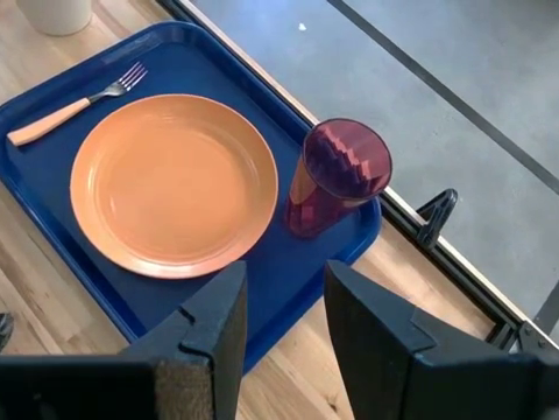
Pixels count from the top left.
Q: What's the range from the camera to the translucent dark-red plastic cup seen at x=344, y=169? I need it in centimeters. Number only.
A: 35.6
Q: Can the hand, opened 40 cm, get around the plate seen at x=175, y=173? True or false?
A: True
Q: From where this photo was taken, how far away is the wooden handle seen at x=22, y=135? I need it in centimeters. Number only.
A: 48.1
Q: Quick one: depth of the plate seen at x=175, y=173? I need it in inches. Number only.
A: 19.6
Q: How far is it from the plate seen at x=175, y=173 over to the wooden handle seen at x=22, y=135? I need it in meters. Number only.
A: 0.199
